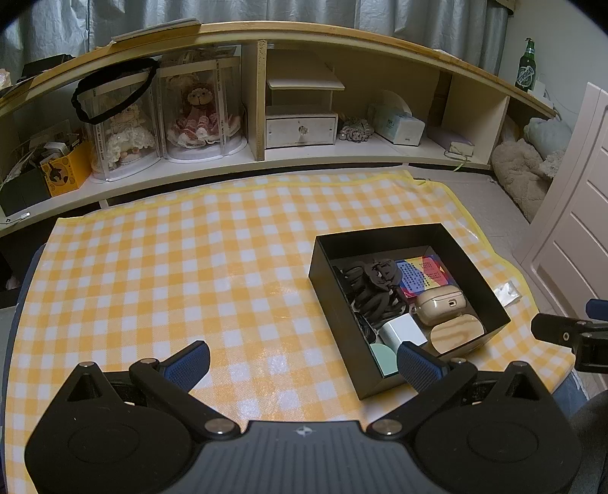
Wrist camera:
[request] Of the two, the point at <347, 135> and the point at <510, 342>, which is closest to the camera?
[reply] The point at <510, 342>.
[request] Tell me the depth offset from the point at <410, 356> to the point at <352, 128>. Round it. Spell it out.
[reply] Fifty-two centimetres.
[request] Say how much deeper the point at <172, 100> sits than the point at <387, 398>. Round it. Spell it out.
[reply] Twenty-one centimetres.
